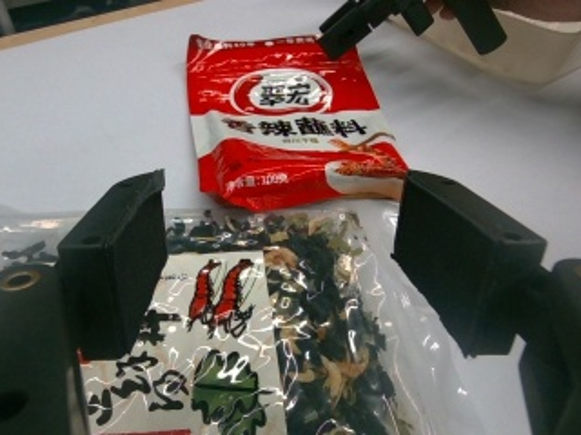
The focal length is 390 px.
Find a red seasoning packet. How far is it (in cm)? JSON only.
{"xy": [295, 140], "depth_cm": 28.1}
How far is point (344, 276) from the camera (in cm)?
19.7
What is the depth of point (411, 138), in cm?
30.7
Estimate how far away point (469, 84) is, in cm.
37.0
